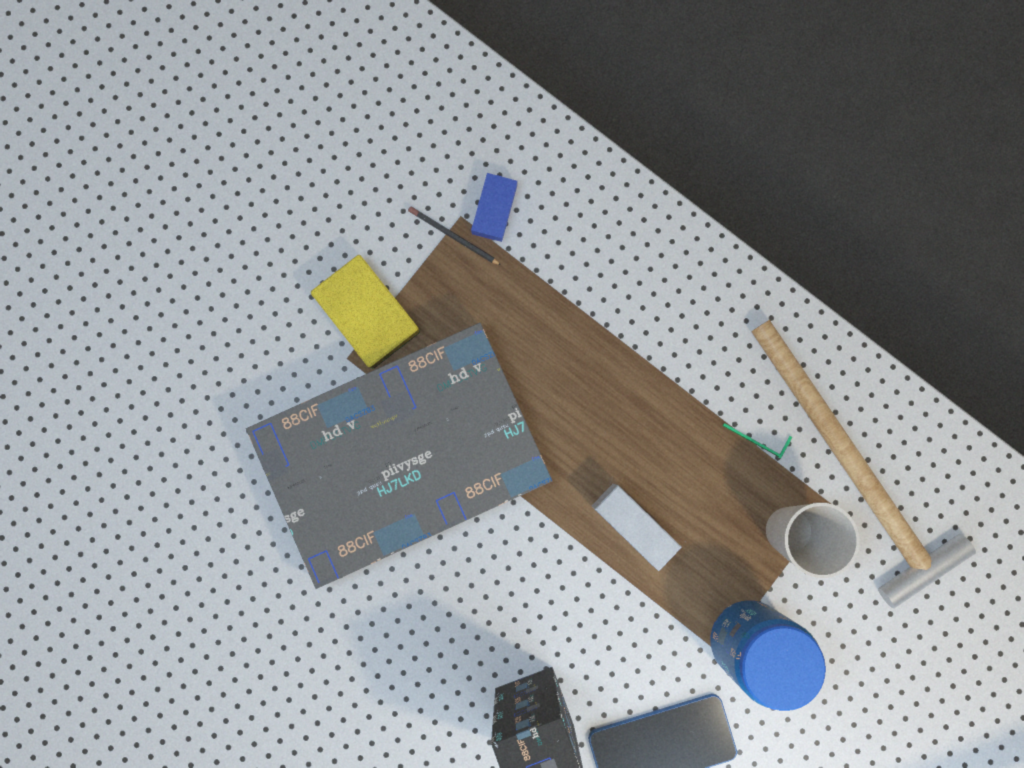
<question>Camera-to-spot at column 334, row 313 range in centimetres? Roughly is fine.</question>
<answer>About 106 cm.</answer>
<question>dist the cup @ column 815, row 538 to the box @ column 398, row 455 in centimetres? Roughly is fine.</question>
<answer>Approximately 47 cm.</answer>
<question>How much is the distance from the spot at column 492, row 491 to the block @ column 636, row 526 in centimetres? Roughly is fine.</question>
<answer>Best guess: 16 cm.</answer>
